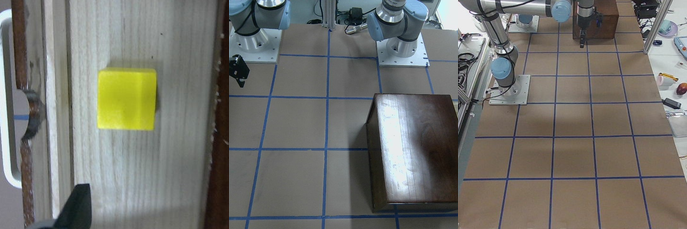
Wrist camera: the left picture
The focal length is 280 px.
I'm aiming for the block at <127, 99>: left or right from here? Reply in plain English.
From the hand's current position, the block at <127, 99> is to the left.
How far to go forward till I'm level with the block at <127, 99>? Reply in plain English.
Projected onto the approach axis, the distance from the fingertips to the block at <127, 99> comes to 75 millimetres.
